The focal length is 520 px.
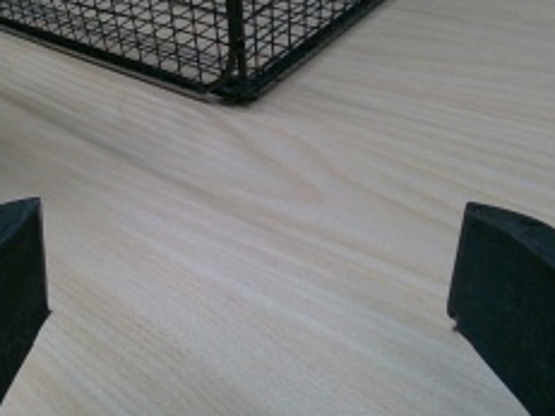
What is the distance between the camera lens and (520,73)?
253mm

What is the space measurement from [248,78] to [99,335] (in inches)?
5.83

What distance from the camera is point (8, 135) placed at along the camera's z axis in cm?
23.1

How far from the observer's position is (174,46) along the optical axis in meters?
0.284

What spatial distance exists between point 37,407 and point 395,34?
9.71 inches

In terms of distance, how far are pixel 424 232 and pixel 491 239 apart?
9.5cm

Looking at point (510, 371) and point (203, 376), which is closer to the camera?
point (510, 371)

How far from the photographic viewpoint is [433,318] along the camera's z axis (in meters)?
0.157

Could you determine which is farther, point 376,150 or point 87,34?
point 87,34

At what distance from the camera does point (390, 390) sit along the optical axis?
5.58 inches

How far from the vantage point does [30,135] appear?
0.753ft

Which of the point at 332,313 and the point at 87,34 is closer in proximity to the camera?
the point at 332,313

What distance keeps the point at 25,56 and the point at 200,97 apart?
0.127 metres

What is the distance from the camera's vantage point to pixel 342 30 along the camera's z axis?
294mm

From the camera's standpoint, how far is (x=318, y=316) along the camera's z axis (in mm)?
158

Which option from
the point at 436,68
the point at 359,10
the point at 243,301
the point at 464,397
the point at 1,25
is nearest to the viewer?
the point at 464,397

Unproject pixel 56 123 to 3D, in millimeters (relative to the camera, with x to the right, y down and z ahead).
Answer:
(-106, -40, 237)

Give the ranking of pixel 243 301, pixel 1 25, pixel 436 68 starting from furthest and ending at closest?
pixel 1 25 > pixel 436 68 > pixel 243 301

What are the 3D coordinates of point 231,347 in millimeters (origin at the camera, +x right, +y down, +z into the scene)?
(-13, 40, 150)

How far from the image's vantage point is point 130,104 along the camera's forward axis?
0.807 ft

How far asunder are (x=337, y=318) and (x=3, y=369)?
0.101 meters

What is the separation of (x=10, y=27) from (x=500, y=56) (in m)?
0.286

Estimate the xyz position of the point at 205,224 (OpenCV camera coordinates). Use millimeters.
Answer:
(-26, 6, 186)
